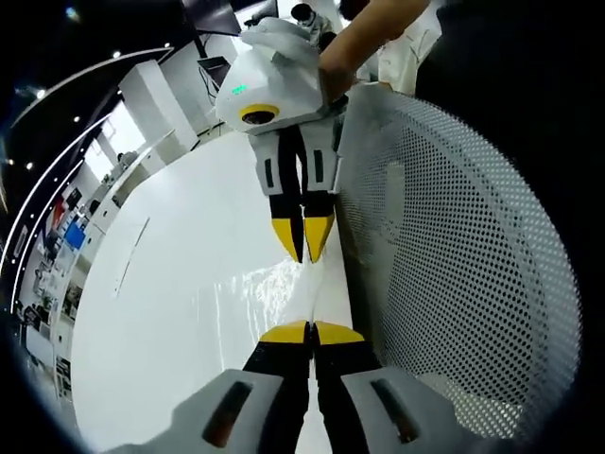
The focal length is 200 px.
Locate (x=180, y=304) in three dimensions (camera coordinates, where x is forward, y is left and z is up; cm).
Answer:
(26.1, 20.9, -12.6)

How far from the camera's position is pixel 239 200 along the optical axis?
1.263 ft

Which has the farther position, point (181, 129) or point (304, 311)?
point (181, 129)

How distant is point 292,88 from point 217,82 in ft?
2.942

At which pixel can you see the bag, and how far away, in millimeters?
(316,285), 225 millimeters

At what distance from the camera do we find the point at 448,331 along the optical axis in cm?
10.7

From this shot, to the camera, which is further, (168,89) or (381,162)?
(168,89)

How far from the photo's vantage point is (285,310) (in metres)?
0.216

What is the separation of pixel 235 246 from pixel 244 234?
0.025 metres

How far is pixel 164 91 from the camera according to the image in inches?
108.94

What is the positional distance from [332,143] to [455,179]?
10.2cm

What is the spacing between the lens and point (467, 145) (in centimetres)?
10.0

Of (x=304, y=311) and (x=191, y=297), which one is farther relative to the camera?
(x=191, y=297)

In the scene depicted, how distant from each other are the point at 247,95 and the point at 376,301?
8.49 inches

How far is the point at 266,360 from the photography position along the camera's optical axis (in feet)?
0.215

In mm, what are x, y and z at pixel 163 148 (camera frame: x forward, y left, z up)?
(3305, 3196, 1747)

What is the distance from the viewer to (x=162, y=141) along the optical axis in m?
2.906

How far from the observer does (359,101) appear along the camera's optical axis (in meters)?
0.220
